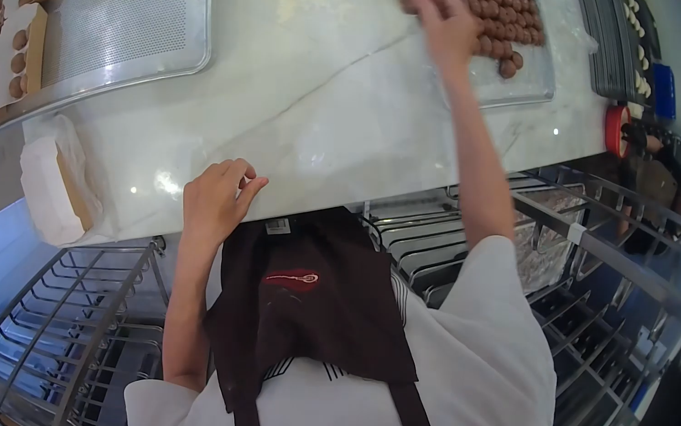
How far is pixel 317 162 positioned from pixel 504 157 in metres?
0.450

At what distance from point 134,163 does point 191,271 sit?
242 millimetres

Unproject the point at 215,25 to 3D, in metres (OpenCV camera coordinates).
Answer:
(-0.190, -0.295, 0.339)

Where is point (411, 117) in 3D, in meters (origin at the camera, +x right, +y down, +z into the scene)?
(0.132, -0.170, 0.480)

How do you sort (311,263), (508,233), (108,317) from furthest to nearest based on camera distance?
(108,317), (311,263), (508,233)

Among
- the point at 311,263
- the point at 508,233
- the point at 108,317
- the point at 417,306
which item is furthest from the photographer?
the point at 108,317

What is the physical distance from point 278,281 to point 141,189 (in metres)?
0.293

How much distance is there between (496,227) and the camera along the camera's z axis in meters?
0.335

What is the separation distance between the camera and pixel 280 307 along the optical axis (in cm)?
29.2

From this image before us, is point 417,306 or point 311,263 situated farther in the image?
point 311,263

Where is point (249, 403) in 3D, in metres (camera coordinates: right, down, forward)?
(-0.071, 0.167, 0.192)

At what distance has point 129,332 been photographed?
138.7 cm

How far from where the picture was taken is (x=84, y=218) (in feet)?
1.049

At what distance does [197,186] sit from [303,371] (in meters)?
0.245

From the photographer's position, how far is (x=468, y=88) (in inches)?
12.02

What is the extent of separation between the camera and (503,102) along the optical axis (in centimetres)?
49.3

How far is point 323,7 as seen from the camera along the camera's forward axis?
0.367 m

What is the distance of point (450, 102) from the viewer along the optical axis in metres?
0.324

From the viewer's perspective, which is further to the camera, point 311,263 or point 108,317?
point 108,317

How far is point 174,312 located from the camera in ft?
1.022

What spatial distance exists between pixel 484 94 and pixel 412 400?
0.529 m

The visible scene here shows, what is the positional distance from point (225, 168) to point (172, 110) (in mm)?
178
